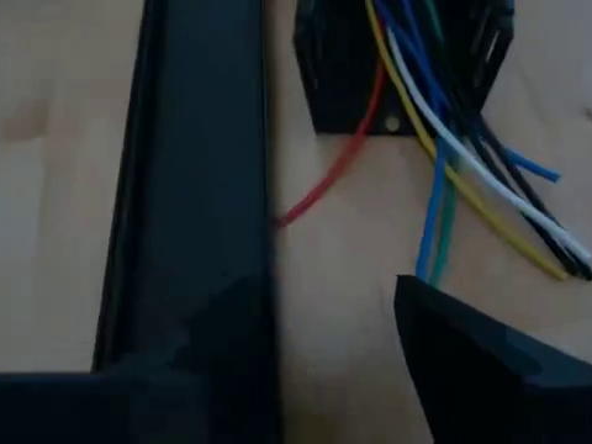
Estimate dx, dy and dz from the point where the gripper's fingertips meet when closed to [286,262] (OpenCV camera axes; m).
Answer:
(-0.012, -0.006, 0.020)

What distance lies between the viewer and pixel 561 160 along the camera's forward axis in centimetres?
13.2

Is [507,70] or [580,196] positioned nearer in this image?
[580,196]

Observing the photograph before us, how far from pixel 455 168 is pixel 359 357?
0.220 ft

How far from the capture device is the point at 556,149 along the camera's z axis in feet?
0.440

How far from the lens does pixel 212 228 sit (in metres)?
0.135

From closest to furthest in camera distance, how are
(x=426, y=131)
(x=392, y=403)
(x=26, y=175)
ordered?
(x=392, y=403) < (x=426, y=131) < (x=26, y=175)

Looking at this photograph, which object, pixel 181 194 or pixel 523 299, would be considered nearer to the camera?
pixel 523 299

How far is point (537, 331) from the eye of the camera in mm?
111

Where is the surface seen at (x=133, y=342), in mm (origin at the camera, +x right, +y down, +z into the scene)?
(-51, 38, 124)

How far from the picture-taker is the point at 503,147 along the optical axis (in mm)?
136

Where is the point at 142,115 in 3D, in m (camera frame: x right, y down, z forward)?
(-0.062, -0.043, 0.160)

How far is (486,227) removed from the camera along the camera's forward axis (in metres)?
0.125

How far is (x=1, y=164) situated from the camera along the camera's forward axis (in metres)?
0.168

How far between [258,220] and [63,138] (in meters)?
0.101

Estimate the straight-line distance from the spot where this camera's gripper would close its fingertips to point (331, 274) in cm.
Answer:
1.6

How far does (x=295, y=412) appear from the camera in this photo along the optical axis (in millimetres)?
109

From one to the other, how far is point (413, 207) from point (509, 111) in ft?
0.175

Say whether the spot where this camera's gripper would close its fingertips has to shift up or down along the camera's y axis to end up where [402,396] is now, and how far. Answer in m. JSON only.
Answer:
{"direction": "down", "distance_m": 0.028}

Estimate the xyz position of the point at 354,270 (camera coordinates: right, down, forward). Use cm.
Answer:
(1.8, 1.5, 12.4)

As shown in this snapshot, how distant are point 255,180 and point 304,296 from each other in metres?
0.044

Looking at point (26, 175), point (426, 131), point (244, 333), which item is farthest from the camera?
point (26, 175)

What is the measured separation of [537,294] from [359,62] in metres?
0.092

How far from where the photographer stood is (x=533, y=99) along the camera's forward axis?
144 millimetres

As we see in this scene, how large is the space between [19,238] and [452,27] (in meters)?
0.171

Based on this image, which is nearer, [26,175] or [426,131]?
[426,131]

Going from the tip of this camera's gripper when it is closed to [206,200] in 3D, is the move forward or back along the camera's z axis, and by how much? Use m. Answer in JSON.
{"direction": "forward", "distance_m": 0.031}
